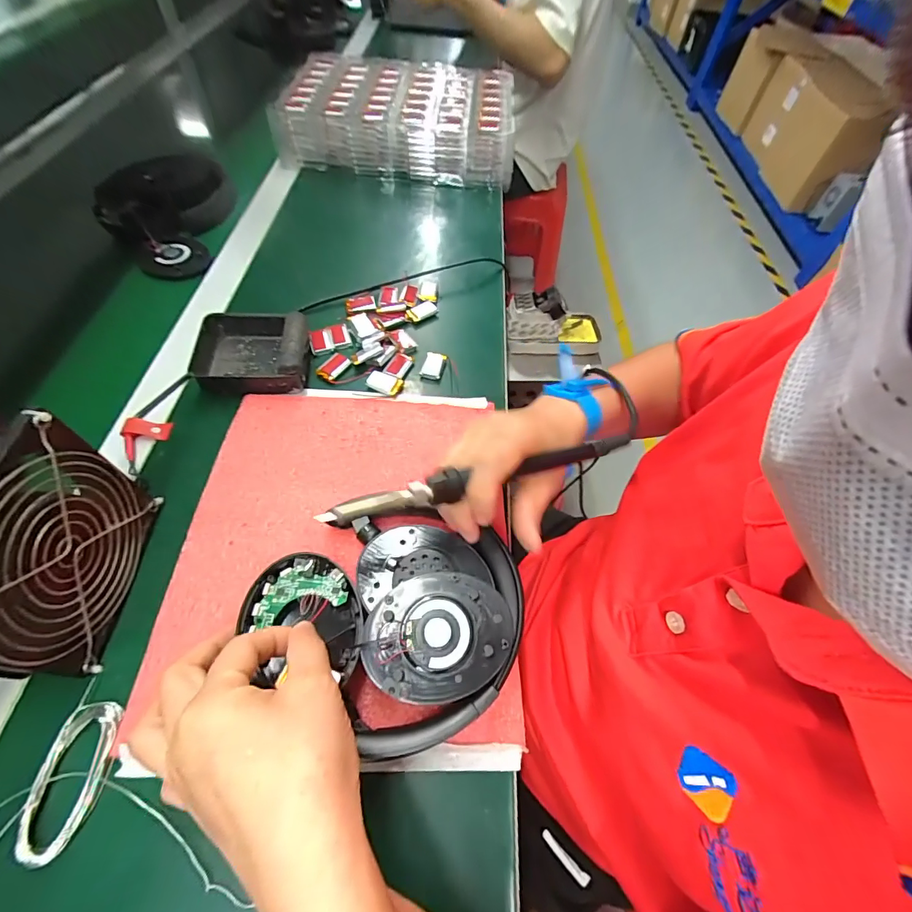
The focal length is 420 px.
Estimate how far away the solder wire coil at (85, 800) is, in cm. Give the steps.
Opposite edges: (107, 701), (28, 869)
True span ≈ 10.1 cm
Span in pixels = √((107 − 28)² + (869 − 701)²) = 186 px
Depth = focal length × true span ÷ span in pixels = 420 × 10.1 ÷ 186 = 22.8 cm
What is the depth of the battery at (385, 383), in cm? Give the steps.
Opposite edges: (366, 378), (401, 390)
True span ≈ 3.5 cm
Span in pixels = √((401 − 366)² + (390 − 378)²) = 37 px
Depth = focal length × true span ÷ span in pixels = 420 × 3.5 ÷ 37 = 39.7 cm
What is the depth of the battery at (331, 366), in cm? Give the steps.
Opposite edges: (321, 379), (346, 356)
True span ≈ 3.3 cm
Span in pixels = √((346 − 321)² + (379 − 356)²) = 34 px
Depth = focal length × true span ÷ span in pixels = 420 × 3.3 ÷ 34 = 40.8 cm
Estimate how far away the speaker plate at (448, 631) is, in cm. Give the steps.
Opposite edges: (362, 643), (518, 643)
True span ≈ 9.2 cm
Span in pixels = 518 − 362 = 156 px
Depth = focal length × true span ÷ span in pixels = 420 × 9.2 ÷ 156 = 24.8 cm
